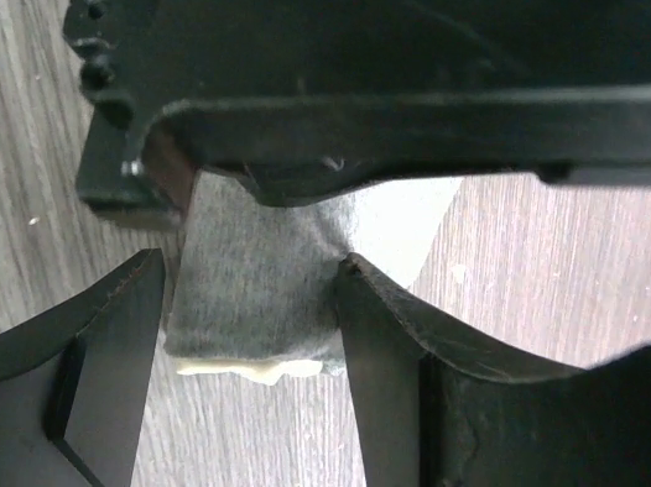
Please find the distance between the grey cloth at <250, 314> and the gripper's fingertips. 0.6 inches
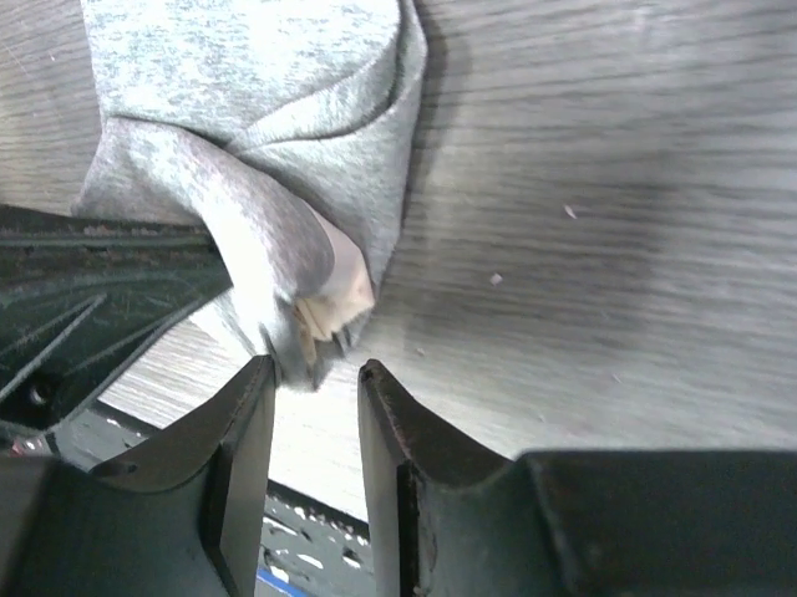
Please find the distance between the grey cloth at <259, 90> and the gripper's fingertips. 3.0 inches
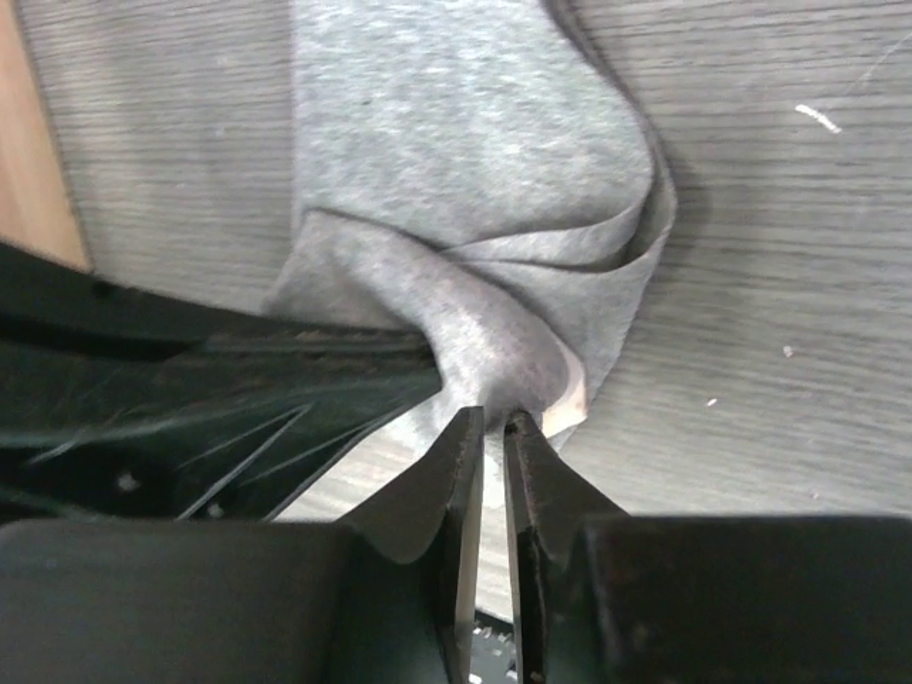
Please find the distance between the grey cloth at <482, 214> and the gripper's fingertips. 2.2 inches
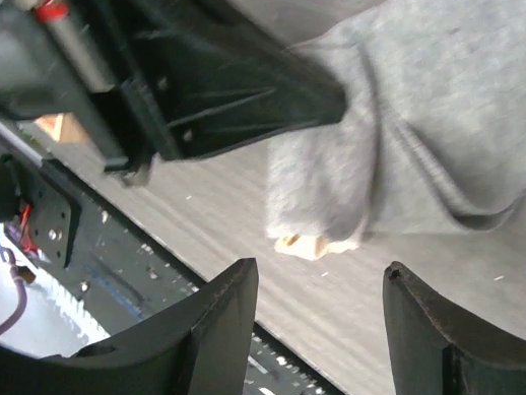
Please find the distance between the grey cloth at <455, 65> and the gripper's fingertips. 4.2 inches
